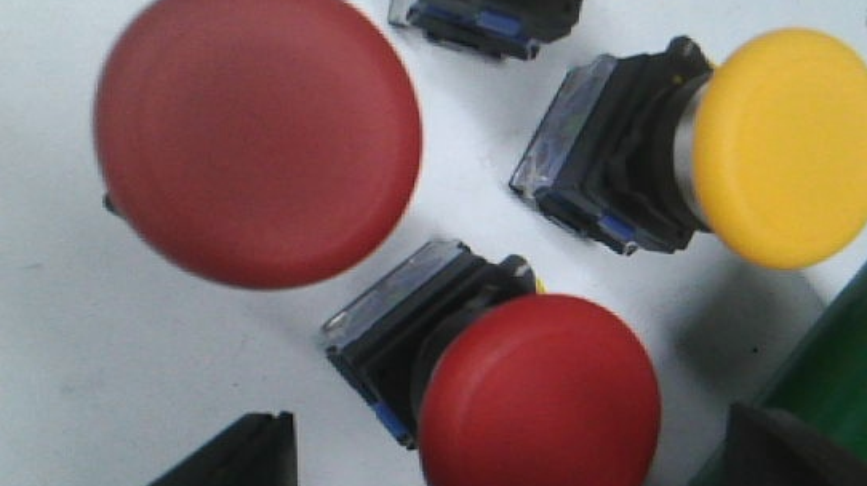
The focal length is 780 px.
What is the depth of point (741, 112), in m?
0.121
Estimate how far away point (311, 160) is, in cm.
9.7
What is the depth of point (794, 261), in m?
0.128
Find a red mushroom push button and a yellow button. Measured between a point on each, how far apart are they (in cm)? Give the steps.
Red mushroom push button: at (259, 125), depth ≈ 9.4 cm
Yellow button: at (792, 127), depth ≈ 12.4 cm
Difference in the image plane ≈ 7.4 cm
Depth difference = 12.4 − 9.4 = 3.0 cm
Straight-line distance = √(difference in the image plane² + depth difference²) = √(7.4² + 3.0²) = 8.0 cm
